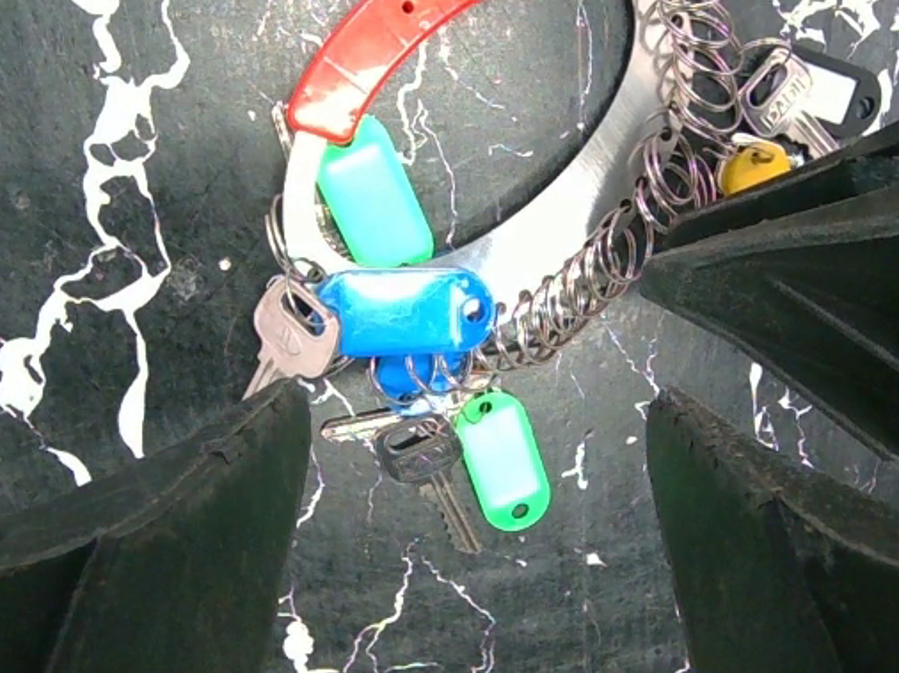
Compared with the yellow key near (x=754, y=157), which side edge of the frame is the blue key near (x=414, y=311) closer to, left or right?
left
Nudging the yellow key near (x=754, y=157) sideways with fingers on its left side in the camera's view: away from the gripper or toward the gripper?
away from the gripper
